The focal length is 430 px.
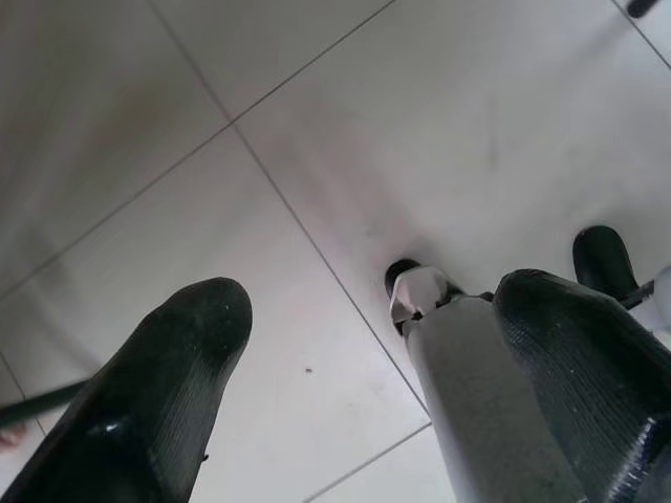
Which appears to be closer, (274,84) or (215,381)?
(215,381)

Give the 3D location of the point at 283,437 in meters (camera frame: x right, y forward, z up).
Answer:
(-0.087, 0.661, -0.291)

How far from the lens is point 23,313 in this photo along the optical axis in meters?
0.852

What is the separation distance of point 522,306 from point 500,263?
567mm

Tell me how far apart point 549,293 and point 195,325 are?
67mm

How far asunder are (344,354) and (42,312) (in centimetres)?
63.5

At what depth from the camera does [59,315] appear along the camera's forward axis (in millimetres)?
841

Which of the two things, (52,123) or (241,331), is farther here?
(52,123)

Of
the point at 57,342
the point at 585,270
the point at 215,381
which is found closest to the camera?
the point at 215,381

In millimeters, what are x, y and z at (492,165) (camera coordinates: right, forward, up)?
(223, 621, 125)

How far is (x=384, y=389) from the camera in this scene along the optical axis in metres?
0.638

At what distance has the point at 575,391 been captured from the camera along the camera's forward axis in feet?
0.233

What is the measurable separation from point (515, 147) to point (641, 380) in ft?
2.035

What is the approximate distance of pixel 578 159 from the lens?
608 mm

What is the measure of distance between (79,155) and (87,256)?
206mm

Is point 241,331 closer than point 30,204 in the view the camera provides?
Yes

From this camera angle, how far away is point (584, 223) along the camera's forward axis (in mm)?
609

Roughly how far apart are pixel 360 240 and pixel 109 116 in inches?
22.68

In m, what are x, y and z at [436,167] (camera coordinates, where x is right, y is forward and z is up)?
(0.144, 0.630, 0.123)

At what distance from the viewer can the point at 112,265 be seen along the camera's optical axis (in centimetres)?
81.8

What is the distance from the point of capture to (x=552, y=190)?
0.613 meters

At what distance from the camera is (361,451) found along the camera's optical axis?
64.3 cm

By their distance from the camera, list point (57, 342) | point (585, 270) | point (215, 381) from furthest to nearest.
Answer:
point (57, 342), point (585, 270), point (215, 381)
